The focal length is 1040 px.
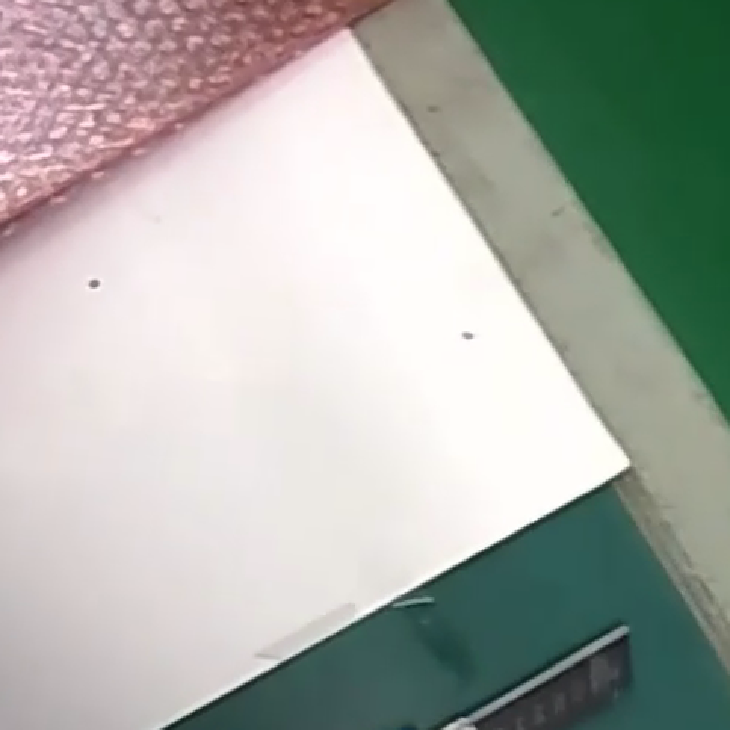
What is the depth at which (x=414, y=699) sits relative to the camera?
346mm

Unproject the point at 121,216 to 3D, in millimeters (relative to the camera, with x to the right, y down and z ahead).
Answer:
(-92, -56, 382)

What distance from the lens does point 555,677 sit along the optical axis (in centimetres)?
34.3

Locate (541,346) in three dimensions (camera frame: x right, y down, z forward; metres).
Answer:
(0.061, -0.007, 0.366)

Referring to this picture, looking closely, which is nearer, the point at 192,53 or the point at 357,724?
the point at 357,724

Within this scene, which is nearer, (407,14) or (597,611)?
(597,611)

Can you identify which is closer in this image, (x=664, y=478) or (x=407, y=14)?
(x=664, y=478)

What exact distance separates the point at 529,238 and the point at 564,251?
0.013 metres

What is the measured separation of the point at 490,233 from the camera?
381 mm

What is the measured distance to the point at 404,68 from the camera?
39.0 centimetres

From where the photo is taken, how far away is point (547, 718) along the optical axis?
1.118 ft

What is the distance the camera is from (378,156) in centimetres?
38.5

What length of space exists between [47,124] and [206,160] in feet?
0.202

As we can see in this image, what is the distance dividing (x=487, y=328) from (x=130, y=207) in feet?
0.458

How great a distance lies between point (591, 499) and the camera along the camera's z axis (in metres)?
0.353

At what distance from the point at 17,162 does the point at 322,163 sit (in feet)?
0.376

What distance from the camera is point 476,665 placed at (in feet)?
1.137

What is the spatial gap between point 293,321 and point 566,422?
102 mm

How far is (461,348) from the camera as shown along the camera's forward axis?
14.59 inches

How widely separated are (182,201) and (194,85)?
44 mm

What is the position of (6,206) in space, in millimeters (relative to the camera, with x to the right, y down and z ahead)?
(-134, -60, 376)
